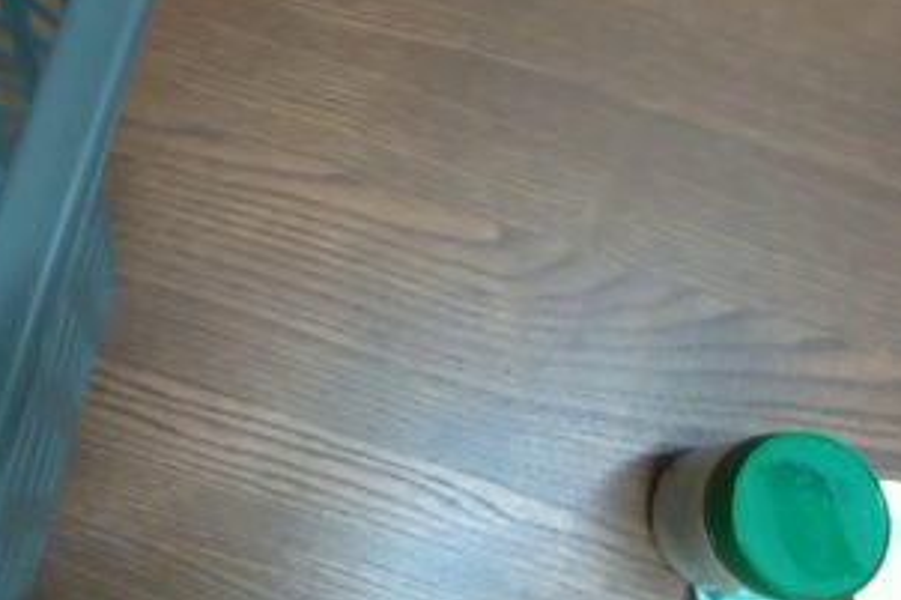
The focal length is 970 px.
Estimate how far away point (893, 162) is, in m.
0.518
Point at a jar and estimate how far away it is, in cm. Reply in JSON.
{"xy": [768, 502], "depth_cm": 37.6}
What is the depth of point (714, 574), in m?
0.403
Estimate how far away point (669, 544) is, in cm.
43.6
